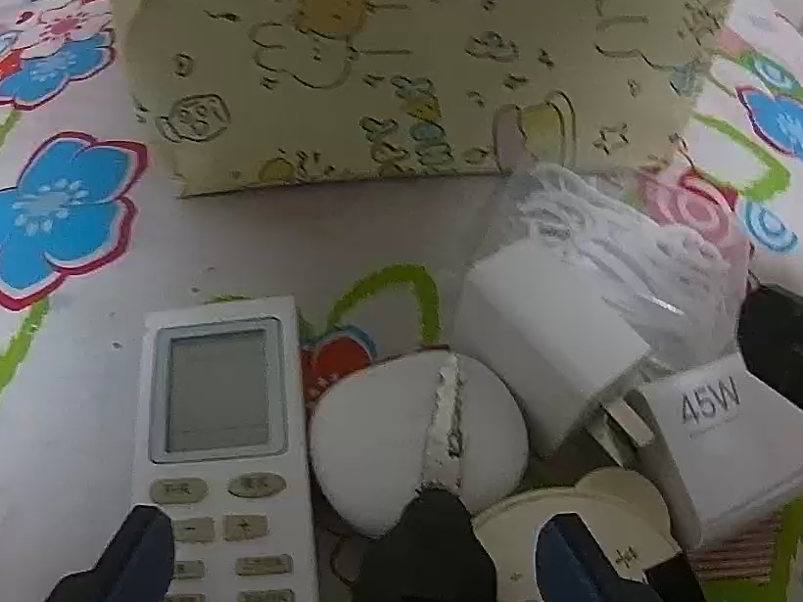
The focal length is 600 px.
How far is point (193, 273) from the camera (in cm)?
19.7
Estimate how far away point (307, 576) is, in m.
0.13
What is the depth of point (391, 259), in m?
0.20
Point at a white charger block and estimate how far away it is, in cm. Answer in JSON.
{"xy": [532, 314], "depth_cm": 14.4}
